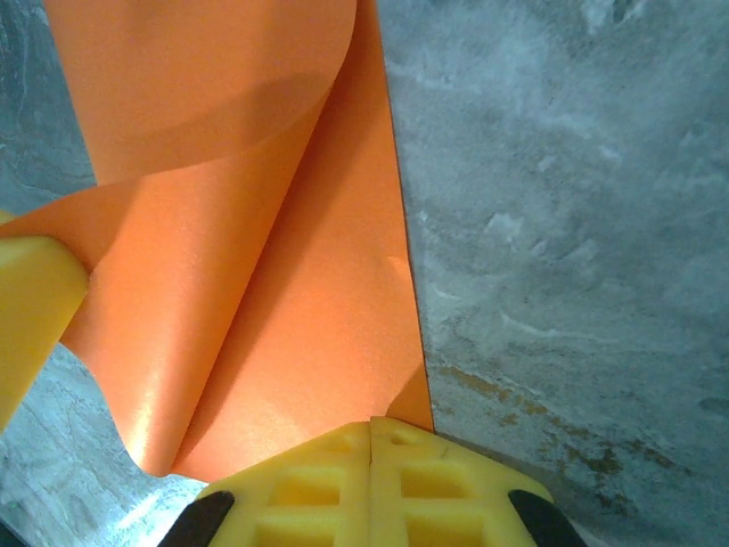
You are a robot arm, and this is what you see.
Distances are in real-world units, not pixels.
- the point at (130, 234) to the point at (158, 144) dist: 1 inch
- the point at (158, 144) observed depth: 4 inches
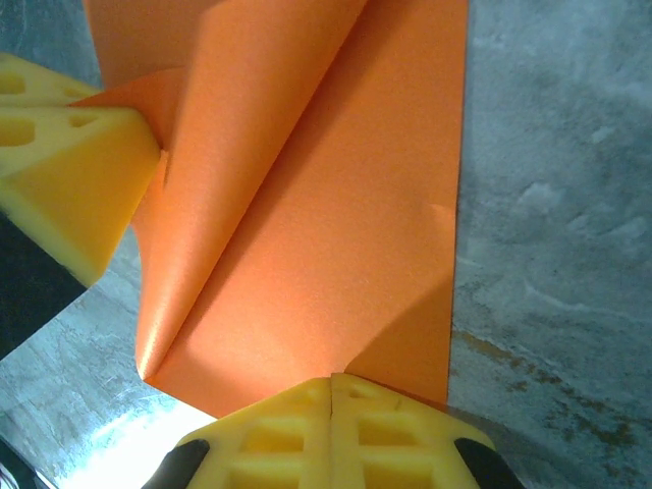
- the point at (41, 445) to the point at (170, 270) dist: 10 inches
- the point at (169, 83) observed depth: 4 inches
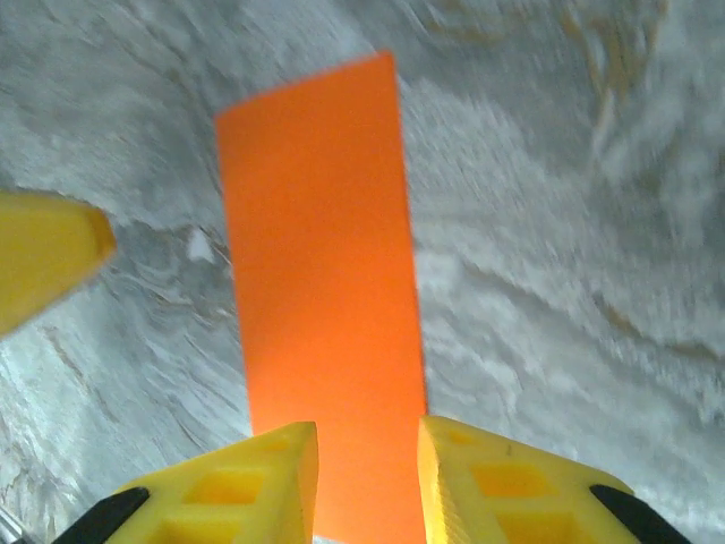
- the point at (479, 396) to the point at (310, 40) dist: 6 inches
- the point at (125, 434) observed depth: 12 inches
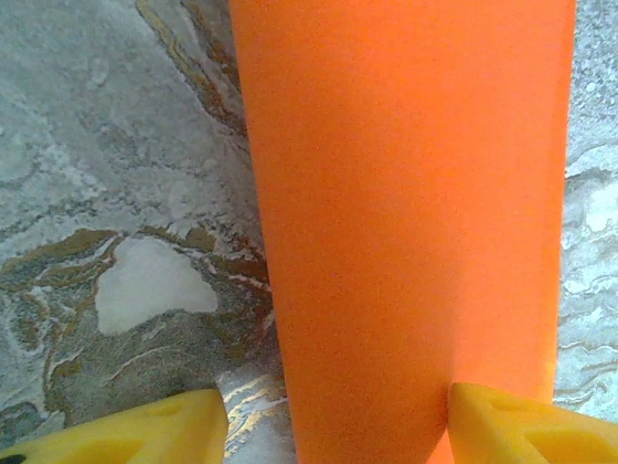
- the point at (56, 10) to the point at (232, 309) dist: 2 inches
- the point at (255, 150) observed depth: 3 inches
